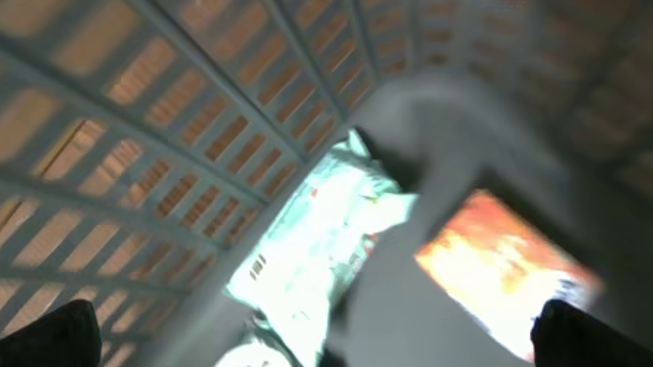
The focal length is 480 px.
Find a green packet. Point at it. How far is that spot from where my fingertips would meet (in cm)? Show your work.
Where the fingertips would meet: at (307, 330), depth: about 9.5 cm
Green packet: at (297, 272), depth: about 26.2 cm
Ahead = object depth - fingertip depth = 26.2 - 9.5 = 16.7 cm
Right of the fingertips: about -0.7 cm
Down from the fingertips: about 2.7 cm
Distance = sqrt(ahead^2 + right^2 + down^2) = sqrt(16.7^2 + (-0.7)^2 + 2.7^2) = 16.9 cm
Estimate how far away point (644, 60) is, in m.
0.195
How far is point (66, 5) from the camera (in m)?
0.132
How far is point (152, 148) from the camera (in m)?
0.192
